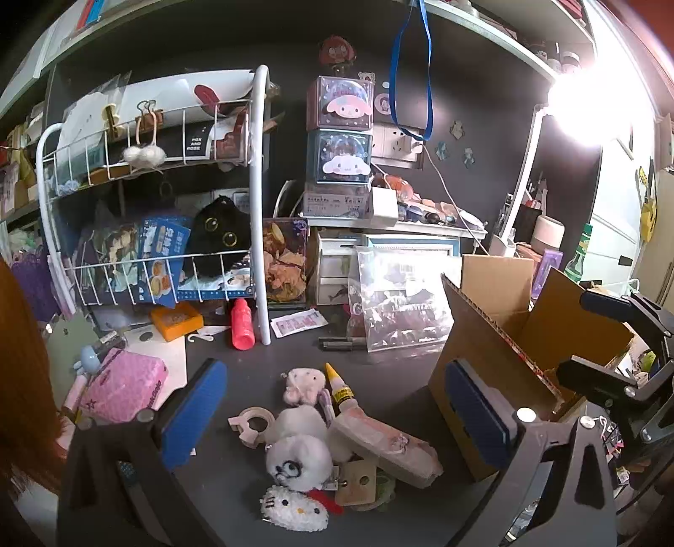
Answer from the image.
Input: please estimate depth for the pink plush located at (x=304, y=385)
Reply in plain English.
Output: Measured from the camera, the pink plush located at (x=304, y=385) is 27.9 cm away.
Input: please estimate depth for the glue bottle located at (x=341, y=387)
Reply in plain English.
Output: Measured from the camera, the glue bottle located at (x=341, y=387) is 28.3 cm away.
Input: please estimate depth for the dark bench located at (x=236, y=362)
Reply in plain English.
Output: Measured from the camera, the dark bench located at (x=236, y=362) is 32.4 cm away.
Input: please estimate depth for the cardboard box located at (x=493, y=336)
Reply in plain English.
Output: Measured from the camera, the cardboard box located at (x=493, y=336) is 16.0 cm away.
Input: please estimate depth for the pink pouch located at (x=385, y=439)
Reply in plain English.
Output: Measured from the camera, the pink pouch located at (x=385, y=439) is 20.6 cm away.
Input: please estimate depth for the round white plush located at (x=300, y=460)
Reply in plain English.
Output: Measured from the camera, the round white plush located at (x=300, y=460) is 16.6 cm away.
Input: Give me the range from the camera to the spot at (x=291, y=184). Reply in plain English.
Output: The picture puts the spot at (x=291, y=184) at a depth of 40.7 cm.
